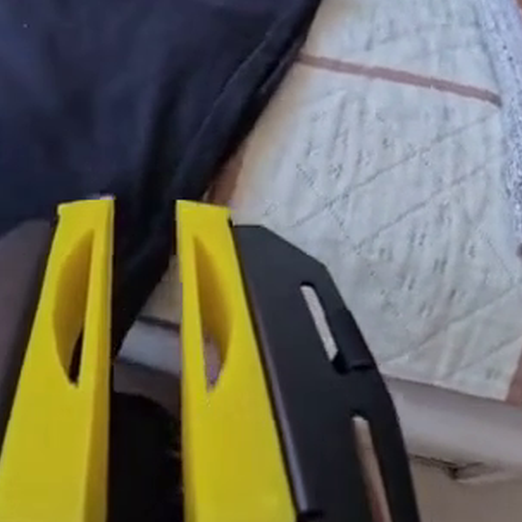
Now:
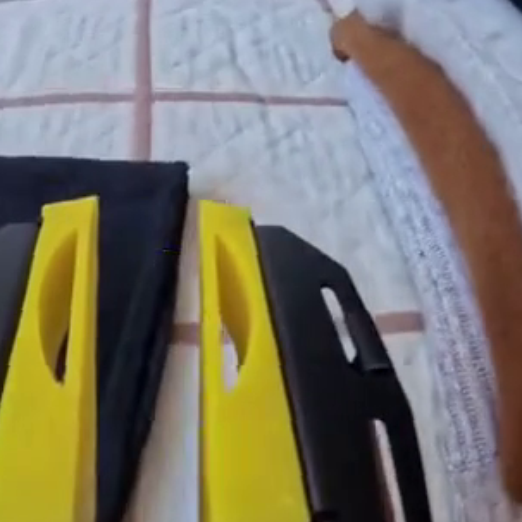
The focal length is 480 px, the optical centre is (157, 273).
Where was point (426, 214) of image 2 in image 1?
[510, 19]
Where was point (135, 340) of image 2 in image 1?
[271, 51]
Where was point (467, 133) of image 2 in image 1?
out of view
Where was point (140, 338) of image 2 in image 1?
[275, 51]
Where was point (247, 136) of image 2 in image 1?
out of view
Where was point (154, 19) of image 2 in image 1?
out of view
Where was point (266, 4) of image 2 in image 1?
out of view
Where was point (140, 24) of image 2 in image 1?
out of view
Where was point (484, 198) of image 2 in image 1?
out of view
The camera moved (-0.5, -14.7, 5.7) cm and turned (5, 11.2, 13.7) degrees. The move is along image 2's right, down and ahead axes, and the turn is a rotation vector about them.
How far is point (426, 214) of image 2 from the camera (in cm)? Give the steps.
In image 1: (510, 19)
Lens distortion: too large to triangulate
Depth ≈ 21.7 cm
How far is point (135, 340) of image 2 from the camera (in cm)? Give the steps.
In image 1: (271, 51)
Lens distortion: too large to triangulate
Depth ≈ 22.7 cm
